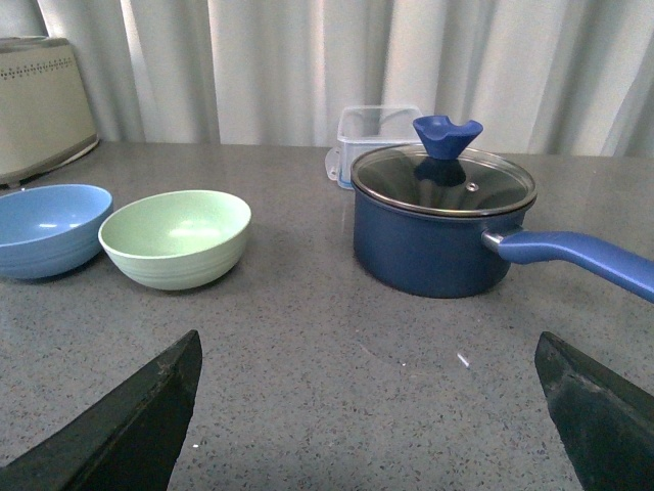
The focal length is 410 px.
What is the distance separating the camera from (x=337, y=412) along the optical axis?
265 millimetres

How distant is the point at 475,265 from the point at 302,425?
19.6cm

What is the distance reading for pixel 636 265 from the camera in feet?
0.80

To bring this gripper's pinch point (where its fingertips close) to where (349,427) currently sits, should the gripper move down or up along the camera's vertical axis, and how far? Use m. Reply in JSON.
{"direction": "down", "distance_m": 0.089}

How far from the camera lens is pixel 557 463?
0.772ft

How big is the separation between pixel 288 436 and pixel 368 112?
1.998ft

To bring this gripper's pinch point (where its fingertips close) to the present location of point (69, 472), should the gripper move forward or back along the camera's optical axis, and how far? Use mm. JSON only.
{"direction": "back", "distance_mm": 42}

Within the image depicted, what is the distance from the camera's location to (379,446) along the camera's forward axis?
0.801 ft

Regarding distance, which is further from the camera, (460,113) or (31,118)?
(460,113)

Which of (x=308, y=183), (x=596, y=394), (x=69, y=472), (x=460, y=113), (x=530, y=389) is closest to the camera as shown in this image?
(x=69, y=472)

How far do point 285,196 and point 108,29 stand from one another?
1.540 feet

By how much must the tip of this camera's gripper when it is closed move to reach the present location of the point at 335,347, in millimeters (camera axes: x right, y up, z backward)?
(-2, -53, -216)

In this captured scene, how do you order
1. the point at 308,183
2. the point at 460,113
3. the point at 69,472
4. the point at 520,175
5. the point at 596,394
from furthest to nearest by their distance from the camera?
the point at 460,113 > the point at 308,183 > the point at 520,175 > the point at 596,394 > the point at 69,472

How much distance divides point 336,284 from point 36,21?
742 millimetres

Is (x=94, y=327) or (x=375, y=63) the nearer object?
(x=94, y=327)

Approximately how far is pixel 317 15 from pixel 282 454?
2.142 ft

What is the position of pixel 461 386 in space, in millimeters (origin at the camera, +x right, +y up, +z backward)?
(94, -95, -284)

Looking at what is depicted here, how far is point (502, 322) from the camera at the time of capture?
34.1 centimetres

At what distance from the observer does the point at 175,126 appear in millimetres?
767

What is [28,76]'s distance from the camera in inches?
23.57

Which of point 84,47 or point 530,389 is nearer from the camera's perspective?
point 530,389

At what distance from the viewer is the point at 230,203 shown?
42.3cm

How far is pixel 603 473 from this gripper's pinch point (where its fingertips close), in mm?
55

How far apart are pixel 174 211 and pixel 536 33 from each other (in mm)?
619

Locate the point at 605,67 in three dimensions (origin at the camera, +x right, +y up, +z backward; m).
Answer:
(0.464, 0.306, -0.673)

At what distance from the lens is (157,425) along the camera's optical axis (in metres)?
0.08

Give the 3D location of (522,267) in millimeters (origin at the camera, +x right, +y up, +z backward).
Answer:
(198, -17, -412)
